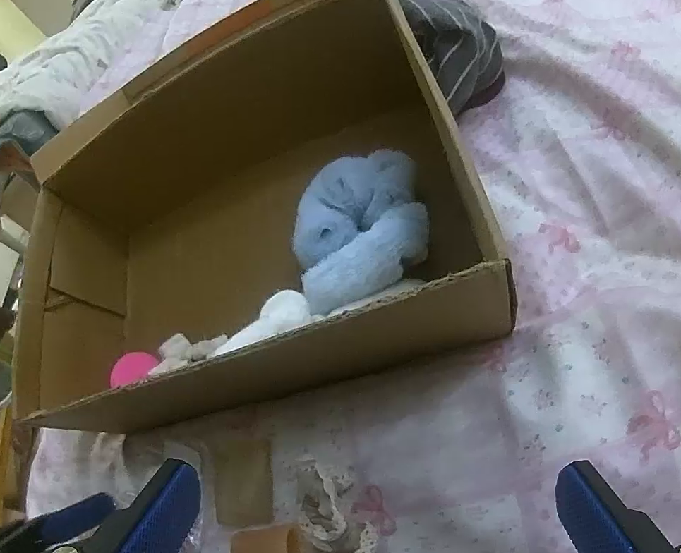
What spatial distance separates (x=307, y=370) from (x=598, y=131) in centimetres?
22.7

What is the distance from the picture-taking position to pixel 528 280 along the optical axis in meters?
0.207

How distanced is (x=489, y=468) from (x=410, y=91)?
0.235 m

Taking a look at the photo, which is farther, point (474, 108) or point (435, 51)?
point (474, 108)

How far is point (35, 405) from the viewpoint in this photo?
219 mm

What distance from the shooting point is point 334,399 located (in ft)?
0.682

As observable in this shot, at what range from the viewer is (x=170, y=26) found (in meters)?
0.696

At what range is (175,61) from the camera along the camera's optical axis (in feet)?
1.277

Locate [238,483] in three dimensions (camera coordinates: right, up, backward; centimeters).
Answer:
(-5.6, -10.7, -20.6)

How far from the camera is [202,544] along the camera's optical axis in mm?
202

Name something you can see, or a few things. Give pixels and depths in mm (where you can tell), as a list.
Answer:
- rumpled duvet (116, 9)
- scrunchie (334, 538): 154 mm
- dark striped garment (455, 44): 264 mm

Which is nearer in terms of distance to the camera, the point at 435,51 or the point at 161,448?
the point at 161,448

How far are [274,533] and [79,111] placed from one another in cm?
66.6

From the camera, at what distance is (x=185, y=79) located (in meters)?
0.236

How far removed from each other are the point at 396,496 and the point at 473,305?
9.1cm

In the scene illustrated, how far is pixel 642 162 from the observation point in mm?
205

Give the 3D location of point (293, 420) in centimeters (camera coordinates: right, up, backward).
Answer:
(-2.5, -7.3, -21.2)

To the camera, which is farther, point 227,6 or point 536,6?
point 227,6
